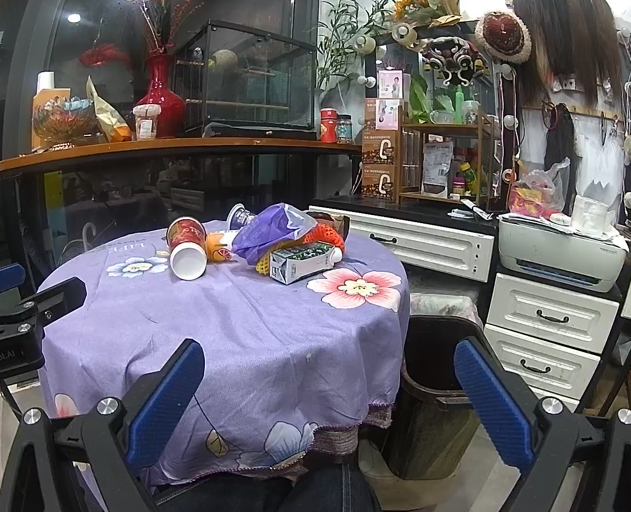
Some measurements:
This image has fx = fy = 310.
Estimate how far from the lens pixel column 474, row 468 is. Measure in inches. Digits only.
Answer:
29
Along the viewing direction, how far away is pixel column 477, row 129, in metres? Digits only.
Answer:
0.92
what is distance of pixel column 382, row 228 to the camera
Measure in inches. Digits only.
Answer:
43
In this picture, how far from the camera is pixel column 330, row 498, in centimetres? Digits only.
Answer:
29
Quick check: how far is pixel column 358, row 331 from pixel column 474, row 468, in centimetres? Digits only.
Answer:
85
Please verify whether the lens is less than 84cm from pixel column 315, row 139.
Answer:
No
